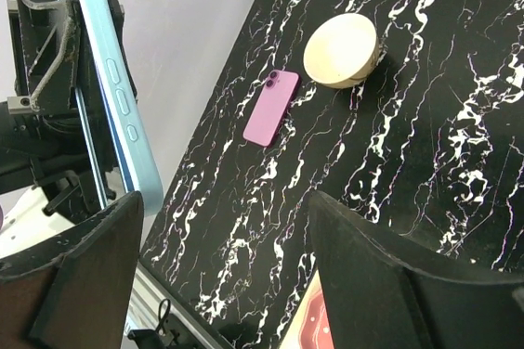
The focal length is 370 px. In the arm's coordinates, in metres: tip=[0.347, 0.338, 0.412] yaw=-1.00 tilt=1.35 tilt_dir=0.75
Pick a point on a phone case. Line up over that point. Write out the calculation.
Phone case: at (138, 171)
Going straight down, the gripper lands at: (443, 272)
Offset right in the image ≈ -0.018 m
Offset up in the image ≈ 0.008 m
Image right, in the arm's axes = (cos(yaw), sin(yaw)) = (cos(-1.00), sin(-1.00)) = (0.540, -0.841)
Image up, in the arm's axes = (-sin(yaw), cos(yaw)) = (0.841, 0.540)
Move = offset right × image right + offset up × image up = -0.018 × (0.540, -0.841) + 0.008 × (0.841, 0.540) = (-0.003, 0.019) m
Target = tip + move = (0.347, 0.338) + (-0.003, 0.019) = (0.344, 0.357) m
Distance to move = √((-0.003)² + 0.019²) = 0.019 m
Lined up to begin with (within 0.02 m)? 0.019 < 0.02, so yes
